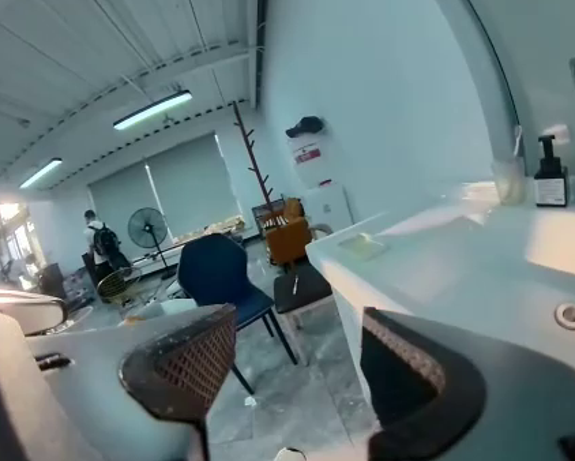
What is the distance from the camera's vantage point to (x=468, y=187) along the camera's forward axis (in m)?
0.48

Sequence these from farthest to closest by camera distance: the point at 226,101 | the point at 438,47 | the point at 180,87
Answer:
the point at 226,101, the point at 180,87, the point at 438,47

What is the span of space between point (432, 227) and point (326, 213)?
3.456ft

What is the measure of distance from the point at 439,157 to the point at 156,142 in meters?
4.76

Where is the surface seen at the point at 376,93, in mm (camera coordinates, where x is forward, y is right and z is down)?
(724, 385, -587)

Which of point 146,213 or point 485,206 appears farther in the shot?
point 146,213

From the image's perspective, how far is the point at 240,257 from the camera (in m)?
1.38

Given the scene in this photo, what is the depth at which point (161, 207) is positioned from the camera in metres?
3.87

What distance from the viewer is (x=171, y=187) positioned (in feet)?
12.52

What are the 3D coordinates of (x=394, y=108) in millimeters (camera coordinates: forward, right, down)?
(670, 426, -481)

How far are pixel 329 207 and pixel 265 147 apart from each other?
3.30 meters

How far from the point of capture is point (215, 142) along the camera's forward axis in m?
3.82

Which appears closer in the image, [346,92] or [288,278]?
[346,92]

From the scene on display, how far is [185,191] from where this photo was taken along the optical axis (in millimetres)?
3889

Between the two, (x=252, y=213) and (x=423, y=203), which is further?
(x=252, y=213)

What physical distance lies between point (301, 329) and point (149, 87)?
10.598 feet

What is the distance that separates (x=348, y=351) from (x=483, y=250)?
104.3 cm

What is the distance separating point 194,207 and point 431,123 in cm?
421.2

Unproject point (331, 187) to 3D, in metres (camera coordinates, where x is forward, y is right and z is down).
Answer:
(1.445, 0.322, -0.311)

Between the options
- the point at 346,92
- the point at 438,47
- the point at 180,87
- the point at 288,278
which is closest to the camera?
the point at 438,47

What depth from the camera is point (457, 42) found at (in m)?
0.31

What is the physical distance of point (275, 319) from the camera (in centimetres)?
109.9

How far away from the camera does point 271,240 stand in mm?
2206
